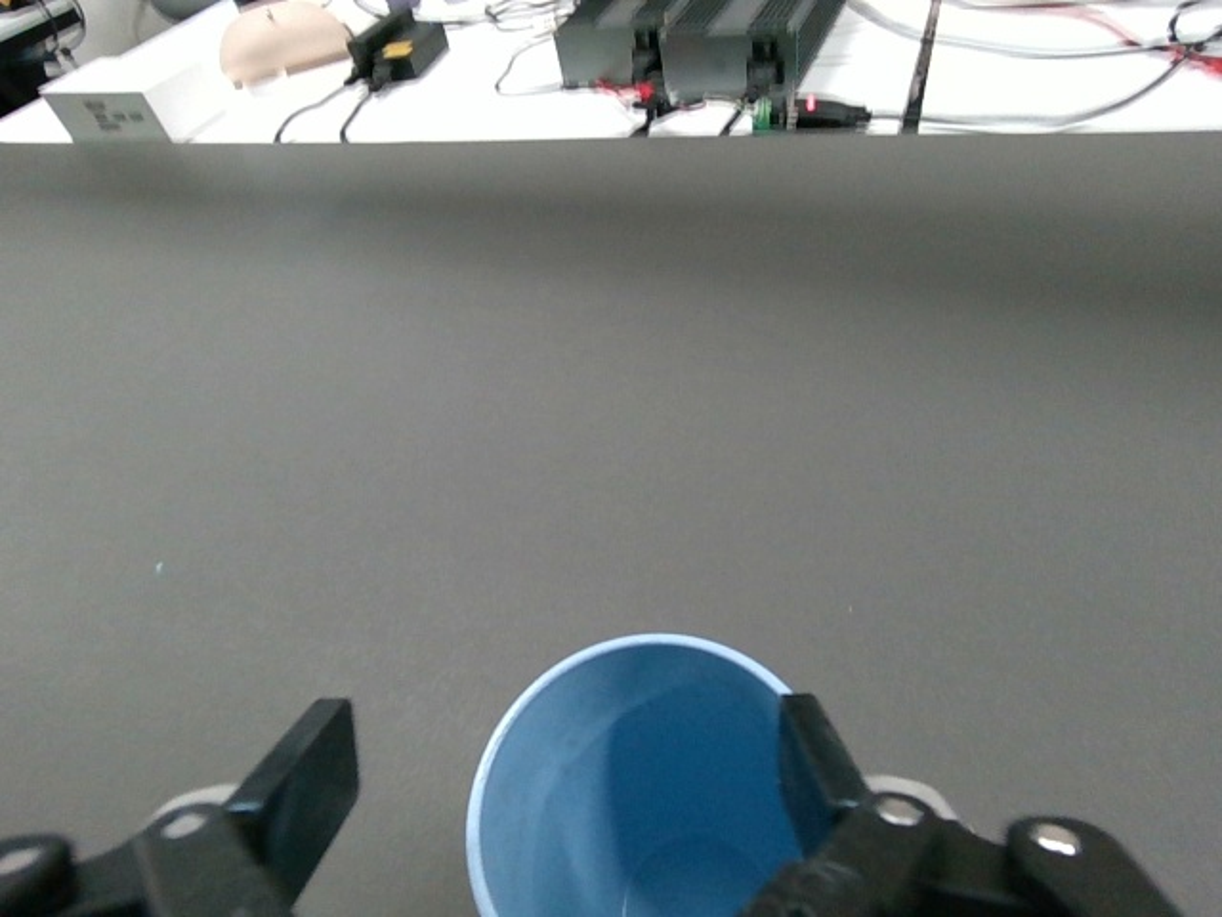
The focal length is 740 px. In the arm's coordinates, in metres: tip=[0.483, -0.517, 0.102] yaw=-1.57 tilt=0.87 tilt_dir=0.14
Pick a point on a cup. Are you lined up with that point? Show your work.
Cup: pixel (642, 784)
Spot straight below the gripper: (630, 858)
Error right in the picture ≈ 0.008 m
Error up in the picture ≈ 0.013 m
Picture right, in the arm's axes = (cos(yaw), sin(yaw)) = (cos(-1.57), sin(-1.57)) = (0.001, -1.000)
Picture up, in the arm's axes = (-sin(yaw), cos(yaw)) = (1.000, 0.001)
Move = error right × picture right + error up × picture up = 0.008 × (0.001, -1.000) + 0.013 × (1.000, 0.001) = (0.013, -0.008) m
Goal = tip + move = (0.483, -0.517) + (0.013, -0.008) = (0.496, -0.525) m
Length of the move = √(0.013² + (-0.008)²) = 0.015 m
Lined up (within 0.02 m)? 0.015 < 0.02, so yes
